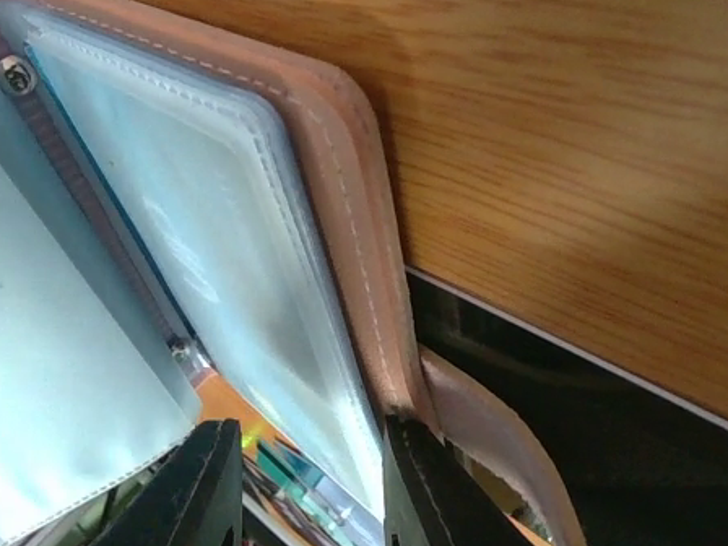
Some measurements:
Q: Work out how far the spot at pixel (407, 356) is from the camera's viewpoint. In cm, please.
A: Approximately 7.9 cm
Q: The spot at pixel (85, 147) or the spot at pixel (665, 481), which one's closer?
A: The spot at pixel (665, 481)
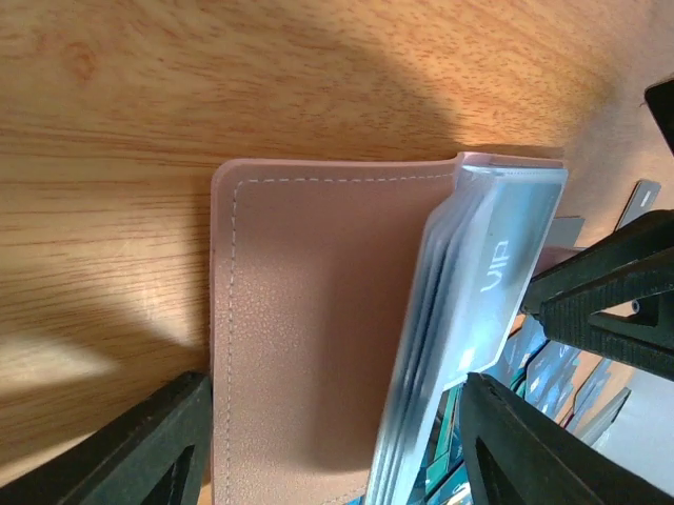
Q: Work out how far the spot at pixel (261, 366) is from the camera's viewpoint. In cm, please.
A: Approximately 10.5 cm
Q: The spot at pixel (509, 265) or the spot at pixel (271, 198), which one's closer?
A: The spot at pixel (271, 198)
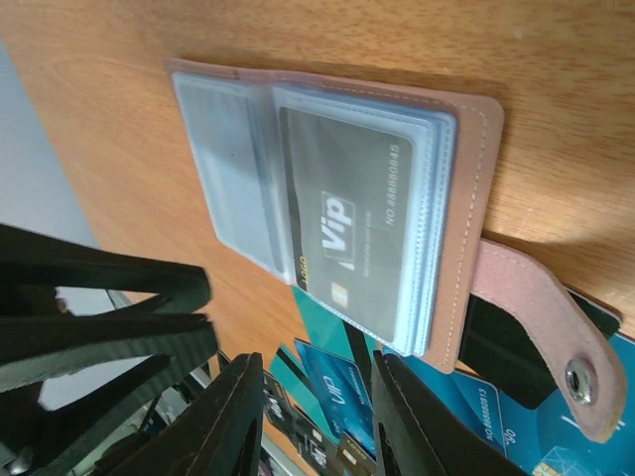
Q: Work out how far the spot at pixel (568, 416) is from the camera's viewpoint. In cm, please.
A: Approximately 12.4 cm
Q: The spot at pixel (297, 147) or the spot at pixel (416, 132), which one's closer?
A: The spot at pixel (416, 132)
